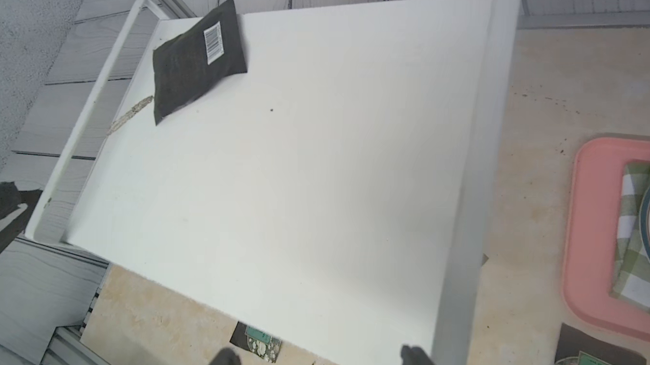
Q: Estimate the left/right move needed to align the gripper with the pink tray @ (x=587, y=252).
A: Right 12.5 inches
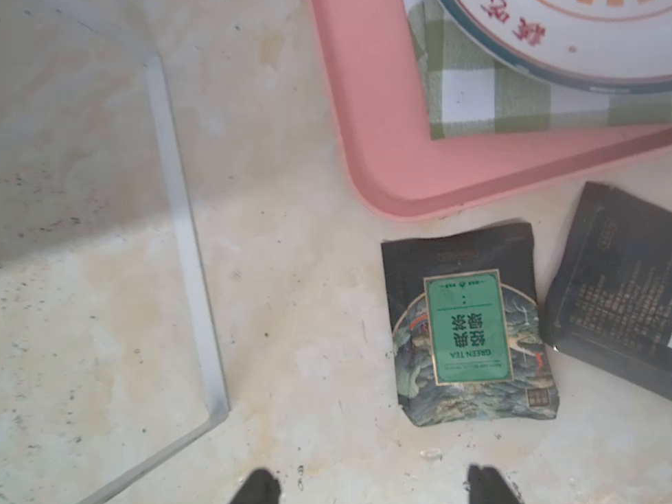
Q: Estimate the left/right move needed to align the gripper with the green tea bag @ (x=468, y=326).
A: Right 1.7 inches
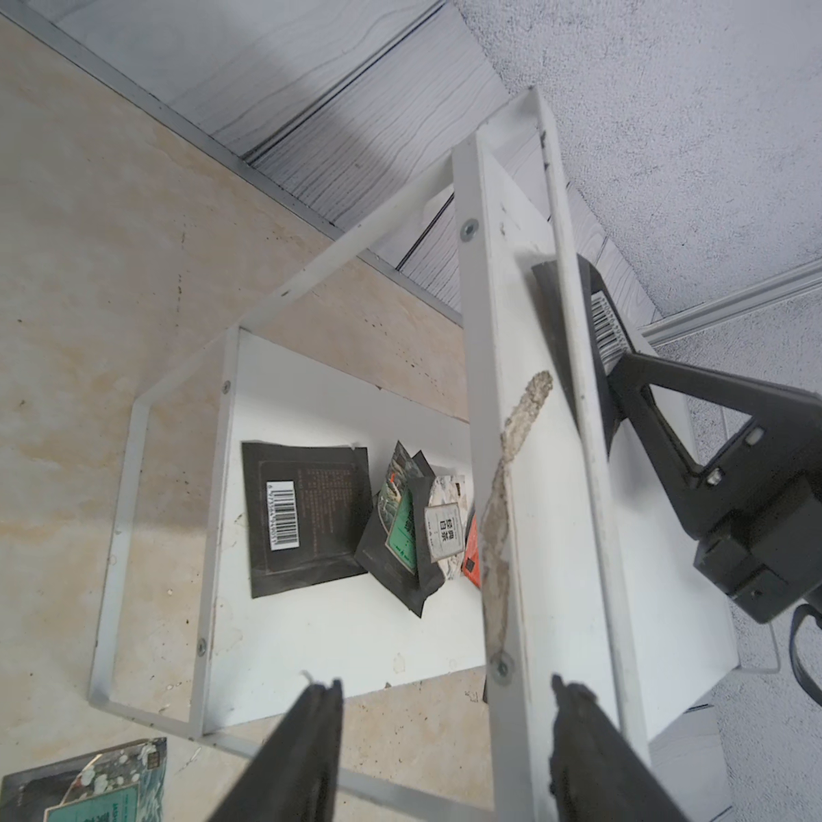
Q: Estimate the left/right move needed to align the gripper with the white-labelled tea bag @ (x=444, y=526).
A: Right 0.4 inches
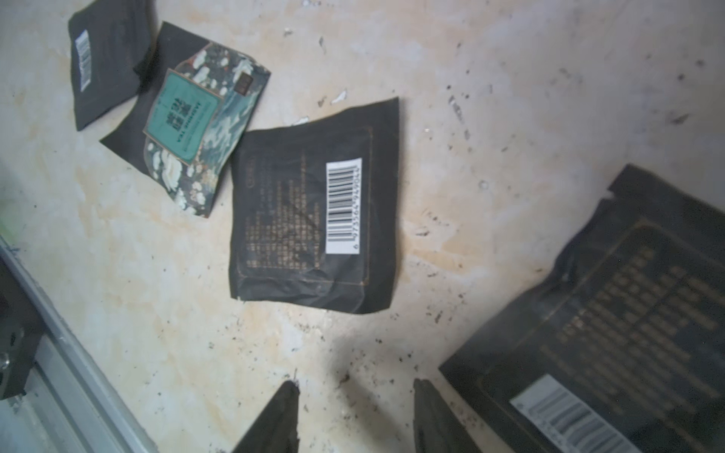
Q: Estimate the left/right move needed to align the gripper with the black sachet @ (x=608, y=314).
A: Right 2.9 inches
